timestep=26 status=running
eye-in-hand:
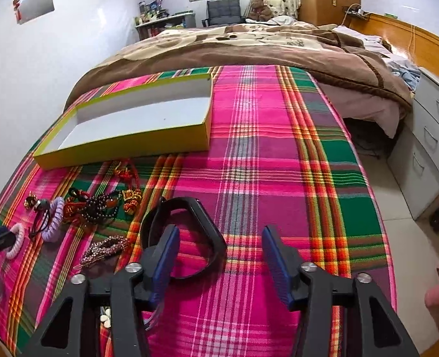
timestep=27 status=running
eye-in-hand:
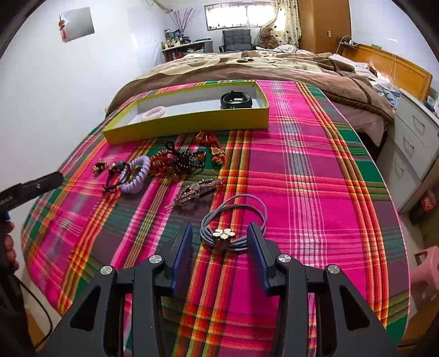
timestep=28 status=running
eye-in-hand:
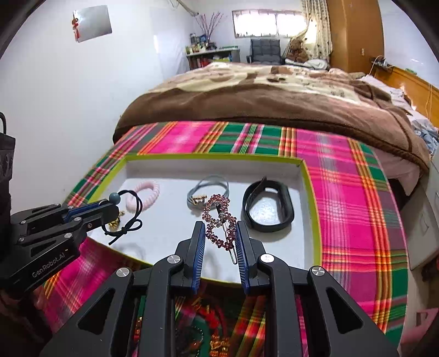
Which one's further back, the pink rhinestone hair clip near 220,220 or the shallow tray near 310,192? shallow tray
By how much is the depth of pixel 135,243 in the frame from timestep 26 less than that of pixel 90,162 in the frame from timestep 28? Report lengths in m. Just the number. 1.02
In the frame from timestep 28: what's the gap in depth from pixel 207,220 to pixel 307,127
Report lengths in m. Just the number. 0.38
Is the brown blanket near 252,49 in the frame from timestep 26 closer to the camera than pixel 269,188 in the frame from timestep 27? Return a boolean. False
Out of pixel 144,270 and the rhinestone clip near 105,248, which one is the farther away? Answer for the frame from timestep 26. rhinestone clip near 105,248
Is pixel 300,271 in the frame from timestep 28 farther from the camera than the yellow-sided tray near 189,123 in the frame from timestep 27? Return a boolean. False
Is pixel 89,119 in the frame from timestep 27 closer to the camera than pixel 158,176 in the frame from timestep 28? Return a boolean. False
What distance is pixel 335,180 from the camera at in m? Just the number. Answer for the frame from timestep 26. 0.16
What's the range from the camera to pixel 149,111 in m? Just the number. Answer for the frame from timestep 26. 0.27
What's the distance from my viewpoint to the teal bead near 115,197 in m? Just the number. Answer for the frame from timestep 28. 0.15
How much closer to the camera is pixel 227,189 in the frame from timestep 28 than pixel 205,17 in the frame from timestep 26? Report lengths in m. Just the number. 1.85
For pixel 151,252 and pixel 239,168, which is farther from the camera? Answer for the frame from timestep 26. pixel 239,168
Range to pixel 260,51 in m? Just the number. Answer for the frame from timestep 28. 1.90
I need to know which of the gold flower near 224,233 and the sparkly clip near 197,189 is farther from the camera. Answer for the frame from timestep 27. sparkly clip
